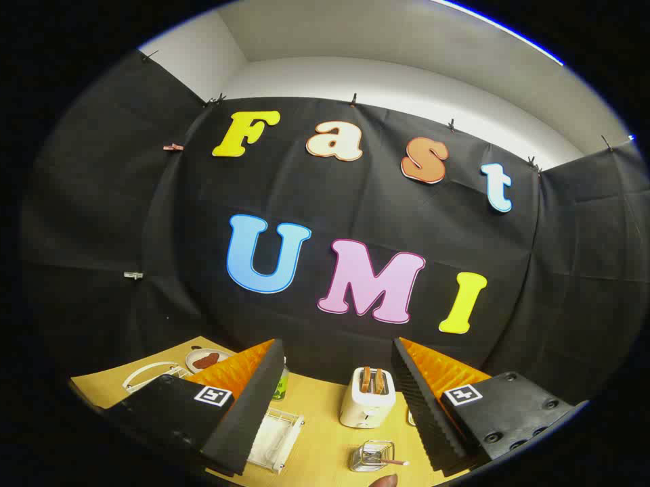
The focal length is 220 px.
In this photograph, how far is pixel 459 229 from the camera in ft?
2.528

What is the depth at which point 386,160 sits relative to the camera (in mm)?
823

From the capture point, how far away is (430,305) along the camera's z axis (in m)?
0.746

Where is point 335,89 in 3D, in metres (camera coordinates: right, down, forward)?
(0.033, -0.954, 0.914)

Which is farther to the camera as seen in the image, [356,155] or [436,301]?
[356,155]

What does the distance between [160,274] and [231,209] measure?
20.28 inches

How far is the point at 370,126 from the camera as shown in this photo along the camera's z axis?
852mm

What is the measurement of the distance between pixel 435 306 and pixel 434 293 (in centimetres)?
6.3

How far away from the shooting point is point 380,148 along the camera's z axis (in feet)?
2.731

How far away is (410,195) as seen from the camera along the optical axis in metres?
0.799

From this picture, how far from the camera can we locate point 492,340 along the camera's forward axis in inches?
27.74

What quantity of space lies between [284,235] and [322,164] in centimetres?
35.7

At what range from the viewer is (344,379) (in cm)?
73.0

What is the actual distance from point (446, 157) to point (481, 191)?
0.231 meters

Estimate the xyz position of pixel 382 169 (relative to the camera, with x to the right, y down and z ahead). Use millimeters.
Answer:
(225, -342, 819)

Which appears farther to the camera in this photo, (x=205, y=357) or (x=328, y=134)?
(x=328, y=134)
